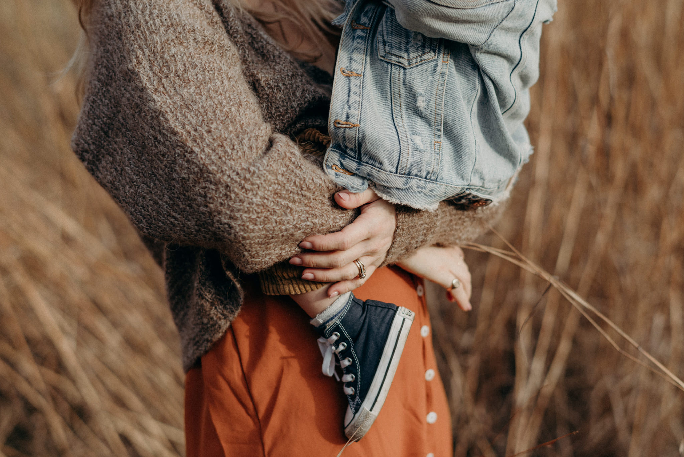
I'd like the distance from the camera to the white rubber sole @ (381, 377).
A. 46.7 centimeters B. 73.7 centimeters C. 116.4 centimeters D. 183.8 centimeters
A. 46.7 centimeters
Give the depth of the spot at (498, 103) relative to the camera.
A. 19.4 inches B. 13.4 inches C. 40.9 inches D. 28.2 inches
A. 19.4 inches
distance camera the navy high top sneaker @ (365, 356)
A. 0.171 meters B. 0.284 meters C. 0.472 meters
C. 0.472 meters
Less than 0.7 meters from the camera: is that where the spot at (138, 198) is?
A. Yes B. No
A. Yes
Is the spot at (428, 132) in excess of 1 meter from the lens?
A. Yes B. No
B. No
